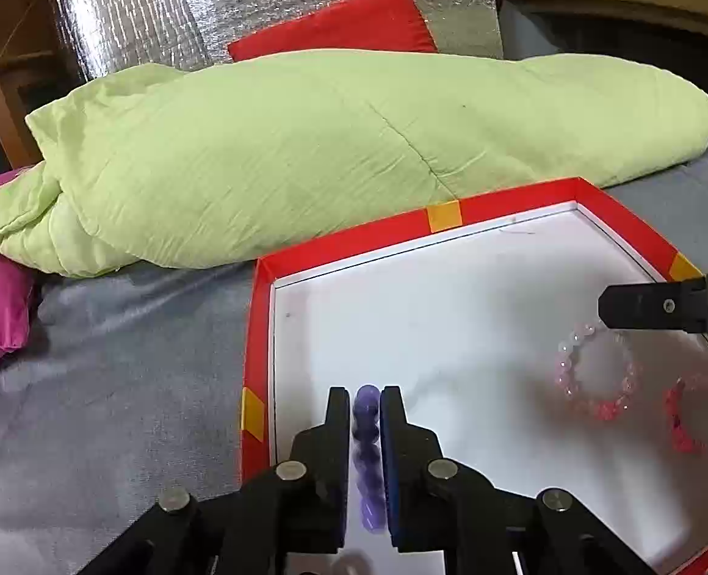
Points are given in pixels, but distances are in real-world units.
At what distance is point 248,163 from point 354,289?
120mm

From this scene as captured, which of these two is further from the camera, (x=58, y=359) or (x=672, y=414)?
(x=58, y=359)

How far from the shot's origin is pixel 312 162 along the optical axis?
0.860ft

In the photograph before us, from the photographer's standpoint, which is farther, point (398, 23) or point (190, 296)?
point (398, 23)

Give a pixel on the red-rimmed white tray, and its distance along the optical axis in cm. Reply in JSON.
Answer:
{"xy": [250, 346], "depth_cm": 20.3}

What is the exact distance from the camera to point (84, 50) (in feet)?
1.881

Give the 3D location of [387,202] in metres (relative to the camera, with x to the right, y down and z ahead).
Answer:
(0.026, -0.066, 0.284)

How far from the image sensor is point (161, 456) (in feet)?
0.630

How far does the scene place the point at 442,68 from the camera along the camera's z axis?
0.879 ft

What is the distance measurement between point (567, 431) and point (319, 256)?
0.654 feet

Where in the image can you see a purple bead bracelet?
(365, 457)

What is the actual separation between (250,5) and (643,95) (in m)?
0.763

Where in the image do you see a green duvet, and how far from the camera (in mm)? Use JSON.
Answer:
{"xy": [329, 151], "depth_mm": 261}

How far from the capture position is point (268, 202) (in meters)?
0.271

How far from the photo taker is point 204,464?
7.24 inches

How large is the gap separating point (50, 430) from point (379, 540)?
0.970 ft

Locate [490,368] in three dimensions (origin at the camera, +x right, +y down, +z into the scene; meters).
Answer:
(0.071, 0.042, 0.182)

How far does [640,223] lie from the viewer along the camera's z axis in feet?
0.652

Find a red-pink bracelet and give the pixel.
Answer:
(704, 411)

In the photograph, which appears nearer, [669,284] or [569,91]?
[669,284]

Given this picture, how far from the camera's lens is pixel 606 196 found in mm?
229
